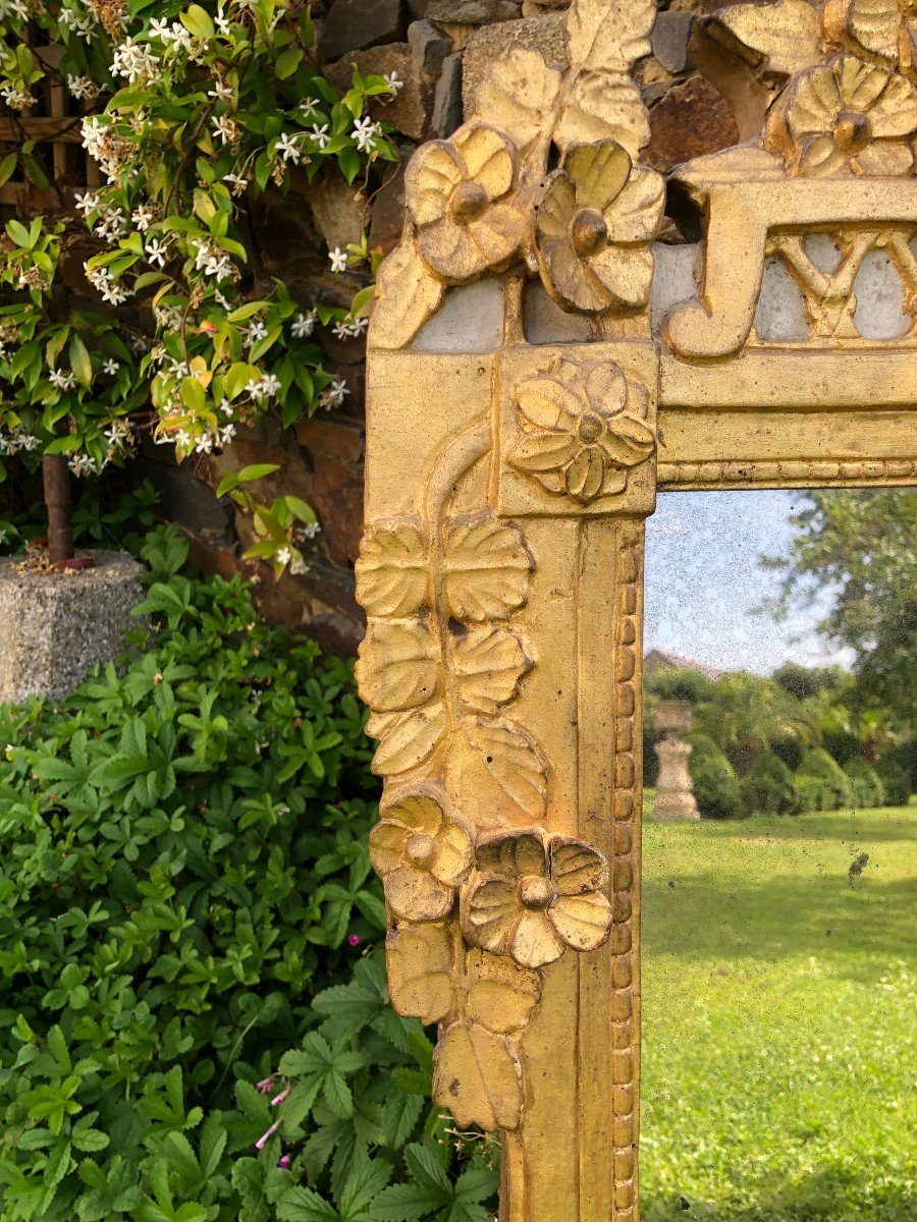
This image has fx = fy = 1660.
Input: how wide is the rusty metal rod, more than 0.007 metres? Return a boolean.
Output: True
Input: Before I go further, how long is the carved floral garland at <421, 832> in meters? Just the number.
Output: 0.28
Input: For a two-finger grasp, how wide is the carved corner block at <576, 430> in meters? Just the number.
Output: 0.07
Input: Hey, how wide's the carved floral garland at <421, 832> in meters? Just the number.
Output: 0.07
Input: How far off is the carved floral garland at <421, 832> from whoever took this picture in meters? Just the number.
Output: 0.71
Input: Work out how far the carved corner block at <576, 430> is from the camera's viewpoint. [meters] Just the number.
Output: 0.69
